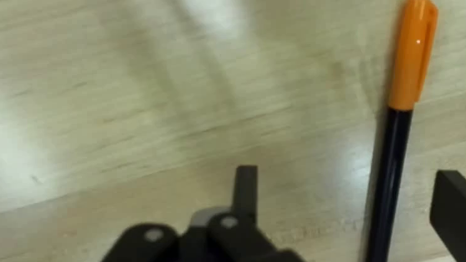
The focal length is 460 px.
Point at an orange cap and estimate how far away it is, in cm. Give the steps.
Position in the image: (419, 23)
Edge pixels: (396, 50), (429, 57)
Size in pixels = √((429 - 396)² + (57 - 50)²) = 34 px
Physical size ≈ 1.3 cm
Depth = focal length × physical size / size in pixels = 460 × 1.3 / 34 = 17.6 cm
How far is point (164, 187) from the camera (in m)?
0.197
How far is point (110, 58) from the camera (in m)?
0.174
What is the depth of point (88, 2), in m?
0.166
